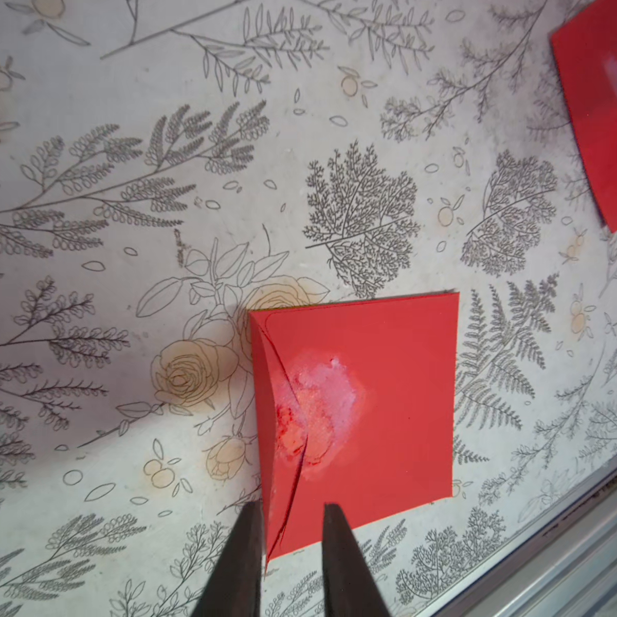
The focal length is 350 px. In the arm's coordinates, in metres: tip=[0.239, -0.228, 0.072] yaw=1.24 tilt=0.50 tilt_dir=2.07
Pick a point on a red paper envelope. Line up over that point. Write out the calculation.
Red paper envelope: pixel (352, 365)
Where the gripper would land: (256, 430)
Error right in the image: about 0.045 m
Error up in the image: about 0.024 m
Image right, in the arm's axes = (cos(yaw), sin(yaw)) = (cos(1.24), sin(1.24)) = (0.325, 0.946)
Image up, in the arm's axes = (-sin(yaw), cos(yaw)) = (-0.946, 0.325)
Move = error right * image right + error up * image up = 0.045 * (0.325, 0.946) + 0.024 * (-0.946, 0.325) = (-0.008, 0.050) m
New position = tip + move = (0.239, -0.228) + (-0.008, 0.050) = (0.231, -0.178) m
Distance to move = sqrt((-0.008)^2 + 0.050^2) = 0.051 m
Already lined up (within 0.02 m)? 0.051 >= 0.02, so no
